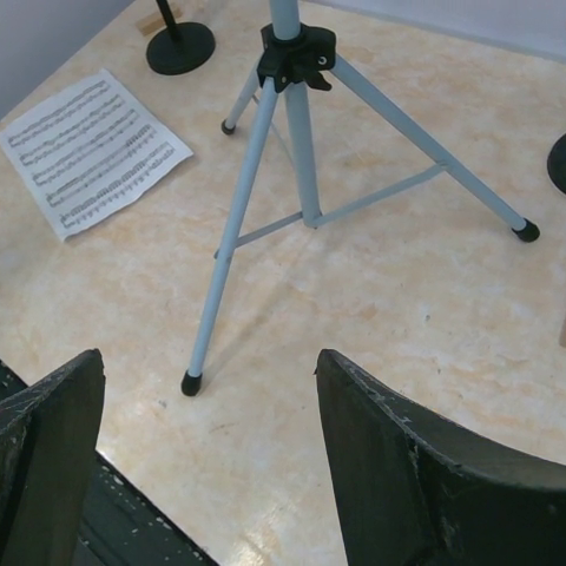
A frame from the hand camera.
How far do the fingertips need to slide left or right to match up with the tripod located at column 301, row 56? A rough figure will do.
6 cm to the right
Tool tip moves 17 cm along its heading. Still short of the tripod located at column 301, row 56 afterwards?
yes
